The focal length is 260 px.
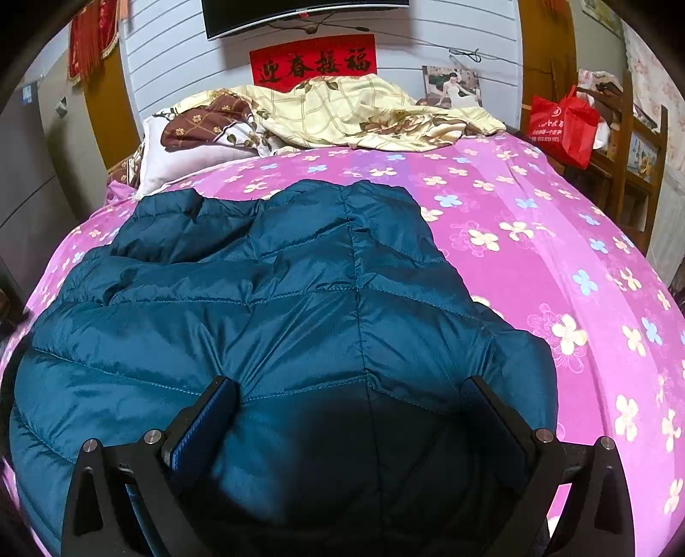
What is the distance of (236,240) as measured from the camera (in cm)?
18.6

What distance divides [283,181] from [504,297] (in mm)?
389

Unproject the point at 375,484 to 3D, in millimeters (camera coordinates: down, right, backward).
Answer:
(66, 11, -80)

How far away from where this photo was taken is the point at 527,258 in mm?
227

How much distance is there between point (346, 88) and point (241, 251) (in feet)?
2.987

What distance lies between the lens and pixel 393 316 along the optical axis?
0.123m

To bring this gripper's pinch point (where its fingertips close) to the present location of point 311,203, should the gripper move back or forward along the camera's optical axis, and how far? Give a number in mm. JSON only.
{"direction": "forward", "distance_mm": 56}

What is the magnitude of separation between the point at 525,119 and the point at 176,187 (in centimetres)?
137.4

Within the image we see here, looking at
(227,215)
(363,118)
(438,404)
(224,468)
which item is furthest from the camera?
(363,118)

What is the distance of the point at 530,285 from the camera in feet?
0.662

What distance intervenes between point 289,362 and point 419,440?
0.066 meters

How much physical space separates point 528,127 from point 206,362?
4.442ft

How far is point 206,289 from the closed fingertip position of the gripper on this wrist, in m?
0.096

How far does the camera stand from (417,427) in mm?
98

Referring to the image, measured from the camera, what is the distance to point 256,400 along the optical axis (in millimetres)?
110

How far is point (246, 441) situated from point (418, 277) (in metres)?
0.120

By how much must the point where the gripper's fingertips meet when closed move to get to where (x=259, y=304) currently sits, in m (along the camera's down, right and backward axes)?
(-0.036, -0.048, -0.011)

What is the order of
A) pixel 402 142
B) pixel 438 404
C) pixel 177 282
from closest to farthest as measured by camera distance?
1. pixel 438 404
2. pixel 177 282
3. pixel 402 142

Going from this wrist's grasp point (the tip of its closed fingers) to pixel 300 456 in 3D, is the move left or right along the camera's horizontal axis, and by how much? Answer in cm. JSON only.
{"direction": "left", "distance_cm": 1.8}

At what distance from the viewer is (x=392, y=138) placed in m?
0.561

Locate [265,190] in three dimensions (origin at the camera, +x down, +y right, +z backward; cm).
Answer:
(-19.1, -13.4, -40.1)

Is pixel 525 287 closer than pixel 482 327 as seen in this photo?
No

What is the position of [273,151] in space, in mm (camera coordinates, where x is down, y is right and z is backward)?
(-422, -197, -624)

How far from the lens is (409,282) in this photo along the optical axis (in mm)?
140

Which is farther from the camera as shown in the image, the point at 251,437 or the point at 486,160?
the point at 486,160

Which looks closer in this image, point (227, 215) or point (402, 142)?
point (227, 215)

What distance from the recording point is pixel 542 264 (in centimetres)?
22.0
